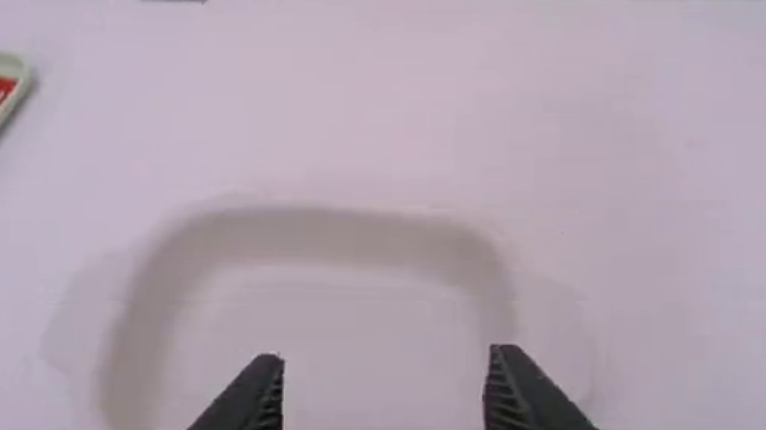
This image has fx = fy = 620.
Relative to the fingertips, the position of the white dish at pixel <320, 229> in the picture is higher.
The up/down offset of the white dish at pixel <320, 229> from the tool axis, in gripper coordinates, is 11 cm down.
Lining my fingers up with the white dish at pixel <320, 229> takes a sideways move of 4 cm left.
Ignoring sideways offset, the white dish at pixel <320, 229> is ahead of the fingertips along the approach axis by 21 cm.
